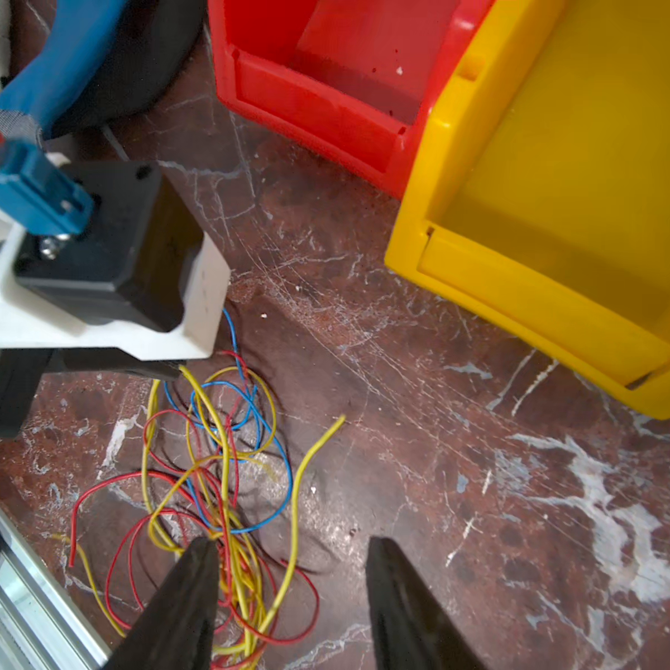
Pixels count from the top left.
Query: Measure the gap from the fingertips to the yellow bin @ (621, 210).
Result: Close to 19.4 centimetres.
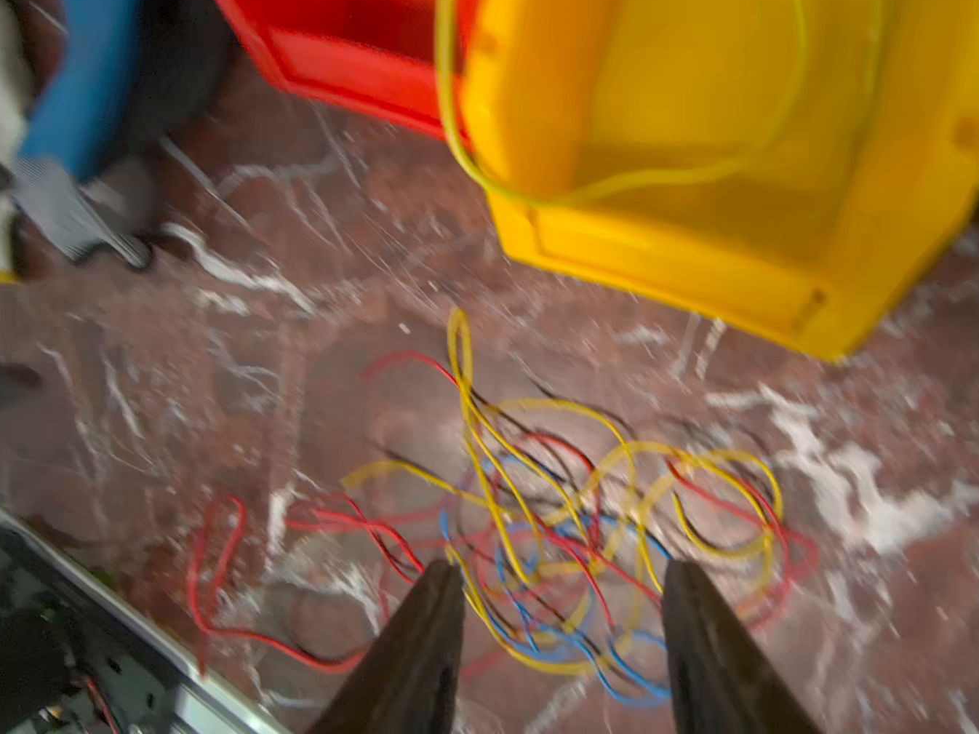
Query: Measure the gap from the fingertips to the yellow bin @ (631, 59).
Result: Close to 17.3 centimetres.
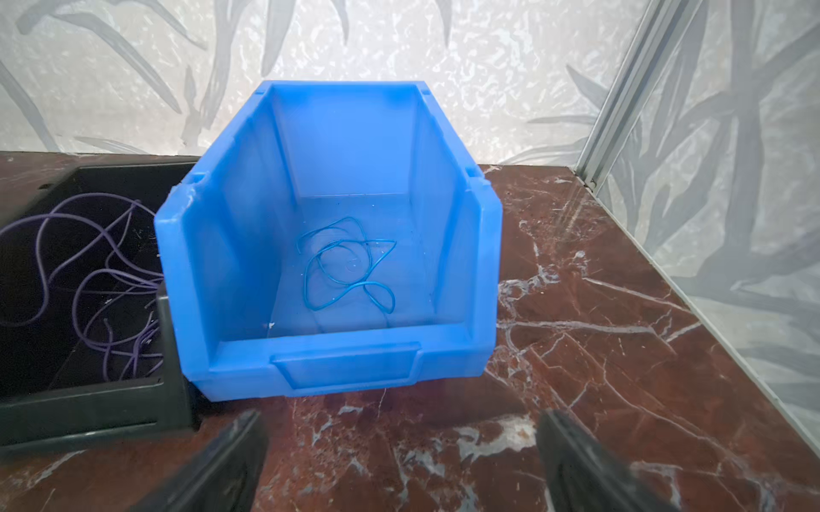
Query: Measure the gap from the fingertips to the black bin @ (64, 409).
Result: Close to 16.7 centimetres.
